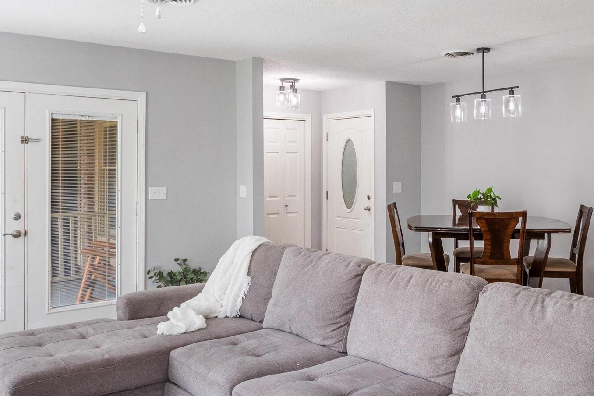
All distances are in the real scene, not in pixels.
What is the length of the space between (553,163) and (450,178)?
1.34 metres

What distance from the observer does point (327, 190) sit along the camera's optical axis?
800 cm

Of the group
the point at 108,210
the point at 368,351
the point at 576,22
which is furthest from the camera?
the point at 108,210

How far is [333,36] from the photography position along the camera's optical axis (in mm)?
4834

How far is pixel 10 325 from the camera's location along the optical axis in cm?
490

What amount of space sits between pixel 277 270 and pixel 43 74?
8.94ft

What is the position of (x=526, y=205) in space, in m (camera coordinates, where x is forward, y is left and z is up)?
(6.47, -2.48, -0.08)

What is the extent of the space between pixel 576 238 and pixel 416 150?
2802mm

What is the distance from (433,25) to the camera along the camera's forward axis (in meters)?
4.46

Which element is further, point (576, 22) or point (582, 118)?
point (582, 118)

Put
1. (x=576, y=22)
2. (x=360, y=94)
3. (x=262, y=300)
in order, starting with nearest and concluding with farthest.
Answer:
(x=262, y=300), (x=576, y=22), (x=360, y=94)

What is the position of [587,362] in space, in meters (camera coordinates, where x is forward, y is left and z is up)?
(1.87, -0.92, -0.52)

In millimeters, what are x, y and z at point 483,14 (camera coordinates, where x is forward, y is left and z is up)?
(4148, -1287, 1253)

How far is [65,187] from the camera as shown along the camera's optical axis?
5065 millimetres

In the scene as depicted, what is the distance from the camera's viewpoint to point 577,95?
5.97 meters

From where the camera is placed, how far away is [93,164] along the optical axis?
519 centimetres

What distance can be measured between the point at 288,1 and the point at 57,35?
2045mm

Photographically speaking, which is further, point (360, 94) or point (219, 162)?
point (360, 94)

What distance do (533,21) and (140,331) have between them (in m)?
3.36

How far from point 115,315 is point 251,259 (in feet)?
4.80

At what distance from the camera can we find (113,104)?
208 inches

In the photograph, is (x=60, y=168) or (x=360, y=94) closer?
(x=60, y=168)

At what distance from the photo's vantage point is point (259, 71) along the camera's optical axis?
583cm
